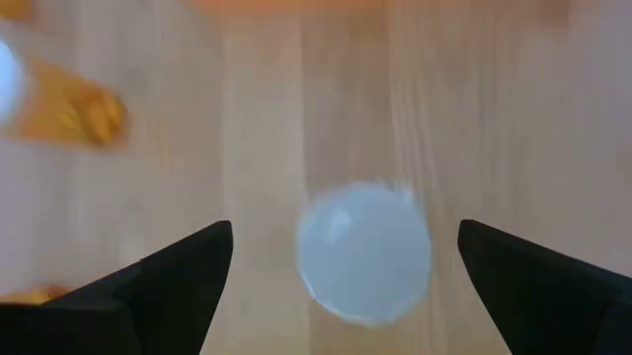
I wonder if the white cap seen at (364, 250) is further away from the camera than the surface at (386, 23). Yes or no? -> no
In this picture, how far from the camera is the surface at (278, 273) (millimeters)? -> The distance from the camera to the surface at (278, 273) is 171 millimeters.
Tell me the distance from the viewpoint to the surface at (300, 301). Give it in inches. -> From the lens, the surface at (300, 301) is about 6.7 inches away.
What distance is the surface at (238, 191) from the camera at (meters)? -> The z-distance from the camera to the surface at (238, 191) is 0.177 meters.
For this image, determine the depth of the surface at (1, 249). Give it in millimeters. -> The surface at (1, 249) has a depth from the camera of 190 millimeters.
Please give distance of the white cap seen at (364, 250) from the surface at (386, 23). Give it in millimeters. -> Measured in 3D, the distance from the white cap seen at (364, 250) to the surface at (386, 23) is 132 millimeters.
